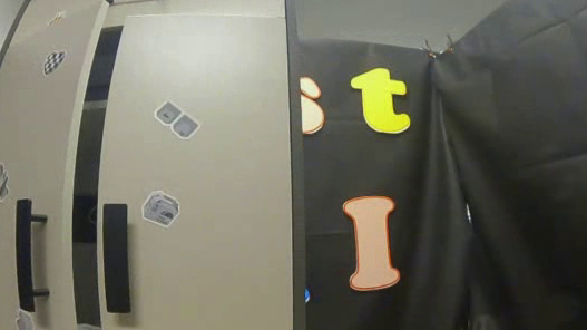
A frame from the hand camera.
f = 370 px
- closer: the spot at pixel column 157, row 173 or the spot at pixel column 512, row 232: spot at pixel column 157, row 173
- distance camera to the spot at pixel column 254, row 44 (centimeters): 49
- the spot at pixel column 468, row 263 camera distance (centimeters): 102
